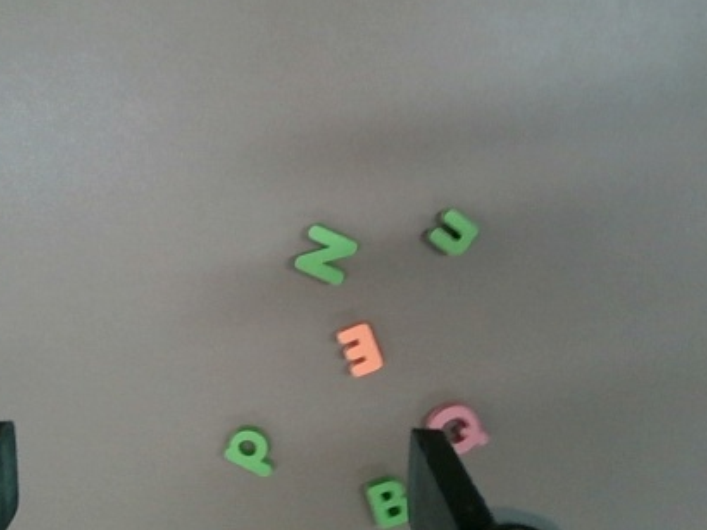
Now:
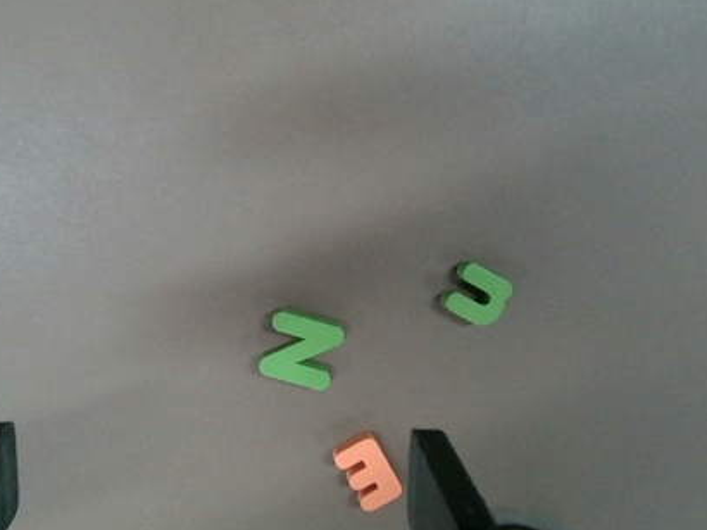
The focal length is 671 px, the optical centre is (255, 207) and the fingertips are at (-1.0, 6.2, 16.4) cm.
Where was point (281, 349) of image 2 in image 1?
[312, 252]
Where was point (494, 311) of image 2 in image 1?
[463, 245]
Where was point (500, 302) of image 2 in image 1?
[468, 240]
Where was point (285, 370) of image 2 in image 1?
[313, 267]
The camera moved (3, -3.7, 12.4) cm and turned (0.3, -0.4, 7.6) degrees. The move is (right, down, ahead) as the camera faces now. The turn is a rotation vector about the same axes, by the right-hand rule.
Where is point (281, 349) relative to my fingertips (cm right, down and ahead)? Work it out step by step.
Same point in image 1: (312, 252)
Lens distortion: small
Corrected for the turn = (312, 252) rotated by (-0.3, 0.4, -7.6) degrees = (322, 247)
Disparity in y = 247 − 349 = -102 px
Pixels from centre = 247 − 207 = 40 px
Depth = (focal length × move down − pixels from centre × move ahead) ÷ disparity = (671 × (-3.7) − 40 × 12.4) ÷ (-102) = (-2482.7 − 496) ÷ (-102) = -2978.7 ÷ (-102) = 29.2 cm
Right of the camera = (x − centre x) × depth ÷ focal length = (281 − 255) × 29.2 ÷ 671 = 1.1 cm
Down from the camera = (y − centre y) × depth ÷ focal length = (349 − 207) × 29.2 ÷ 671 = 6.2 cm
Offset = (right, down, depth) − fingertips = (1.1, 6.2, 29.2) − (-1.0, 6.2, 16.4) = (2.1, 0.0, 12.8) cm
Would the fingertips close on that exact spot? no
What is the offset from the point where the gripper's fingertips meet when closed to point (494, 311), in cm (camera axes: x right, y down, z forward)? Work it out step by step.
Same point in image 1: (463, 245)
Lens distortion: small
Corrected for the turn = (463, 245) rotated by (-0.3, 0.4, -7.6) degrees = (472, 220)
Disparity in y = 220 − 311 = -91 px
Pixels from centre = 220 − 207 = 13 px
Depth = (focal length × move down − pixels from centre × move ahead) ÷ disparity = (671 × (-3.7) − 13 × 12.4) ÷ (-91) = (-2482.7 − 161.2) ÷ (-91) = -2643.9 ÷ (-91) = 29.1 cm
Right of the camera = (x − centre x) × depth ÷ focal length = (494 − 255) × 29.1 ÷ 671 = 10.4 cm
Down from the camera = (y − centre y) × depth ÷ focal length = (311 − 207) × 29.1 ÷ 671 = 4.5 cm
Offset = (right, down, depth) − fingertips = (10.4, 4.5, 29.1) − (-1.0, 6.2, 16.4) = (11.4, -1.7, 12.7) cm
Would the fingertips close on that exact spot? no
